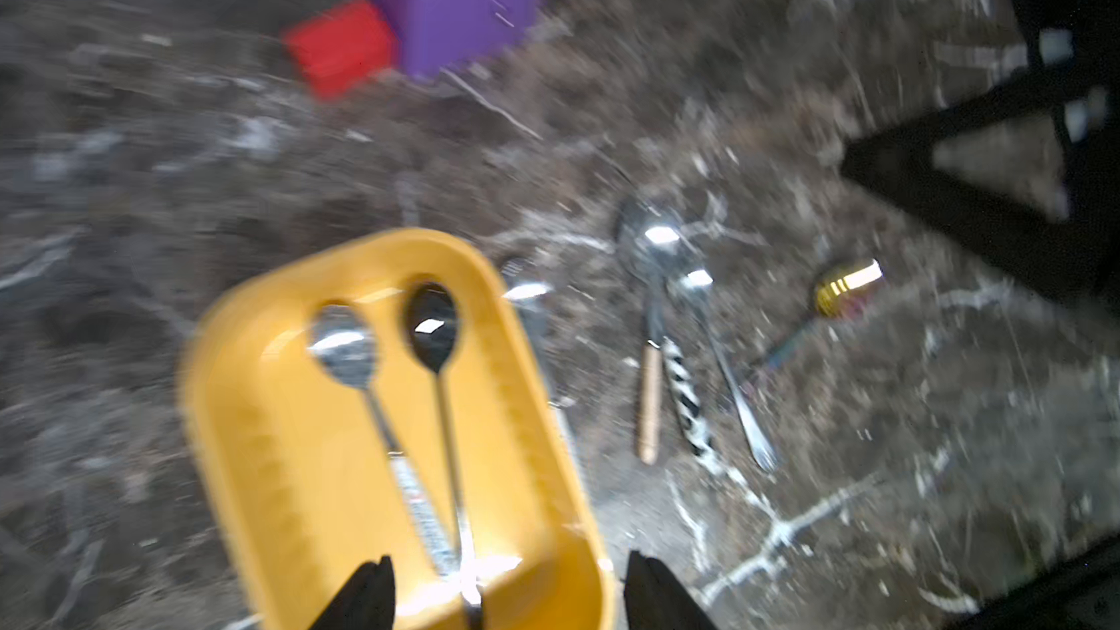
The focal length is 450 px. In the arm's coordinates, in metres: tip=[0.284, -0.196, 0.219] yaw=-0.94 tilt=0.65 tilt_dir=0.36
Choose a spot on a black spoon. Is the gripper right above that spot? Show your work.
Black spoon: at (431, 326)
Where the gripper would land: (442, 458)
Gap right in the picture ≈ -0.010 m
Gap up in the picture ≈ 0.076 m
Picture right, in the arm's axes = (cos(yaw), sin(yaw)) = (cos(-0.94), sin(-0.94)) = (0.590, -0.808)
Picture up, in the arm's axes = (-sin(yaw), cos(yaw)) = (0.808, 0.590)
Move = gap right * picture right + gap up * picture up = -0.010 * (0.590, -0.808) + 0.076 * (0.808, 0.590) = (0.056, 0.053) m
Goal = tip + move = (0.284, -0.196) + (0.056, 0.053) = (0.340, -0.143) m
Distance to move = sqrt(0.056^2 + 0.053^2) = 0.077 m
Lined up (within 0.02 m)? 0.077 >= 0.02, so no
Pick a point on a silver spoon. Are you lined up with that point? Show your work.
Silver spoon: at (341, 343)
Where the gripper would land: (442, 458)
Gap right in the picture ≈ -0.063 m
Gap up in the picture ≈ 0.067 m
Picture right, in the arm's axes = (cos(yaw), sin(yaw)) = (cos(-0.94), sin(-0.94)) = (0.590, -0.808)
Picture up, in the arm's axes = (-sin(yaw), cos(yaw)) = (0.808, 0.590)
Move = gap right * picture right + gap up * picture up = -0.063 * (0.590, -0.808) + 0.067 * (0.808, 0.590) = (0.017, 0.090) m
Goal = tip + move = (0.284, -0.196) + (0.017, 0.090) = (0.301, -0.106) m
Distance to move = sqrt(0.017^2 + 0.090^2) = 0.092 m
Lined up (within 0.02 m)? 0.092 >= 0.02, so no
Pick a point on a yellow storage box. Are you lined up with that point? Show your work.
Yellow storage box: at (290, 461)
Where the gripper would land: (442, 458)
Gap right in the picture ≈ -0.092 m
Gap up in the picture ≈ 0.001 m
Picture right, in the arm's axes = (cos(yaw), sin(yaw)) = (cos(-0.94), sin(-0.94)) = (0.590, -0.808)
Picture up, in the arm's axes = (-sin(yaw), cos(yaw)) = (0.808, 0.590)
Move = gap right * picture right + gap up * picture up = -0.092 * (0.590, -0.808) + 0.001 * (0.808, 0.590) = (-0.053, 0.075) m
Goal = tip + move = (0.284, -0.196) + (-0.053, 0.075) = (0.231, -0.121) m
Distance to move = sqrt((-0.053)^2 + 0.075^2) = 0.092 m
Lined up (within 0.02 m)? 0.092 >= 0.02, so no
